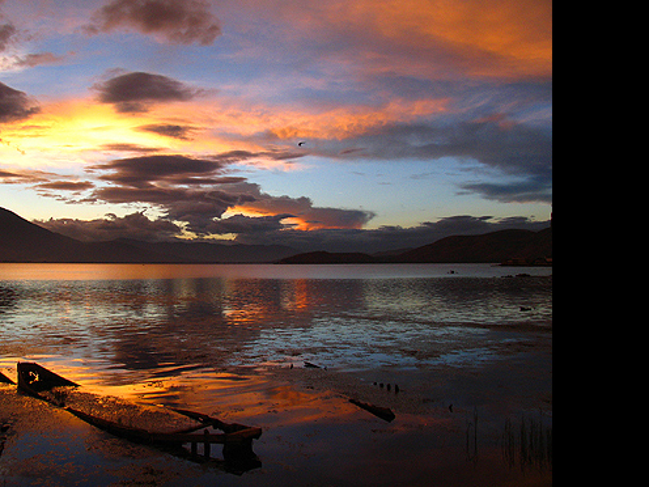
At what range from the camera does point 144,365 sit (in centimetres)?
1452

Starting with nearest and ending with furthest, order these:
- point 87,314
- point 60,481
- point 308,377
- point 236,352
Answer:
1. point 60,481
2. point 308,377
3. point 236,352
4. point 87,314

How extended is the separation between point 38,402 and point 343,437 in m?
5.75

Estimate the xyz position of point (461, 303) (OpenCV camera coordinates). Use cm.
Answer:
(906, 403, 3923)

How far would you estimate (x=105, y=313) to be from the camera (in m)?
29.1

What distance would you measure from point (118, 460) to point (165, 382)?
540cm

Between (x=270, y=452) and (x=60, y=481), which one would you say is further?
(x=270, y=452)

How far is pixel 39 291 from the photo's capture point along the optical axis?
48.1 meters

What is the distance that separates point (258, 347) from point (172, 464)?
36.9 feet

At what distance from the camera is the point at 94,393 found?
1103 cm

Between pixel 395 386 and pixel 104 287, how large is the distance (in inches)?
1986

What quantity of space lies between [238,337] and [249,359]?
16.9ft

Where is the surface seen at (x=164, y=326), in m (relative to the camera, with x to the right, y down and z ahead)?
(-7.12, 3.75, 23.75)

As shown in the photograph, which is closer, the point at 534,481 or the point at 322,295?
the point at 534,481

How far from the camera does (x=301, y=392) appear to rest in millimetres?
11892

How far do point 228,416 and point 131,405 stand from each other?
1.99 meters

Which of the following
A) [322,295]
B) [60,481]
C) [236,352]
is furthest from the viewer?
[322,295]

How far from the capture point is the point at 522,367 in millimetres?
15873

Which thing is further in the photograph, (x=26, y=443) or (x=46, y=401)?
(x=46, y=401)

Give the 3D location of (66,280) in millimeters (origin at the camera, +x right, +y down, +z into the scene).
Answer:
(-36369, 5354, 72843)

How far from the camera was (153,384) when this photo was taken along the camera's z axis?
12244 mm

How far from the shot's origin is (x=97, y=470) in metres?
6.74

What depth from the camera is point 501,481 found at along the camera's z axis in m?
7.65
